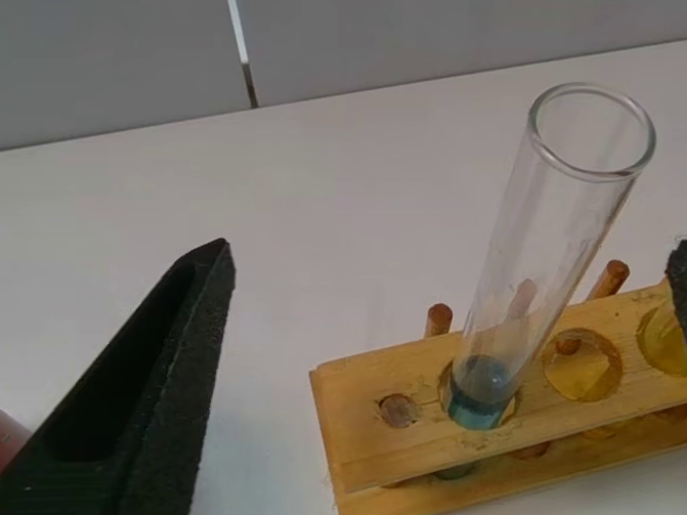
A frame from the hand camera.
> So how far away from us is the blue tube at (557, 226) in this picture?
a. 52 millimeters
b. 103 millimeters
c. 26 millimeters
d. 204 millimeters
b. 103 millimeters
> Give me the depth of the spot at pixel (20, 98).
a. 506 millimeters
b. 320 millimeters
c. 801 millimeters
b. 320 millimeters
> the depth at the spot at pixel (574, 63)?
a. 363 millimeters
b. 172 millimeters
a. 363 millimeters
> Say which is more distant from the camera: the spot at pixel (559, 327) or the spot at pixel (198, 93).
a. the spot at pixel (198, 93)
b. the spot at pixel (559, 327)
a. the spot at pixel (198, 93)
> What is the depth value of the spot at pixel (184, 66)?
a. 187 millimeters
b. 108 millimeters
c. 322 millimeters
c. 322 millimeters
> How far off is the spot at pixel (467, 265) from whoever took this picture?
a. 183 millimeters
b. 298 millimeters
b. 298 millimeters
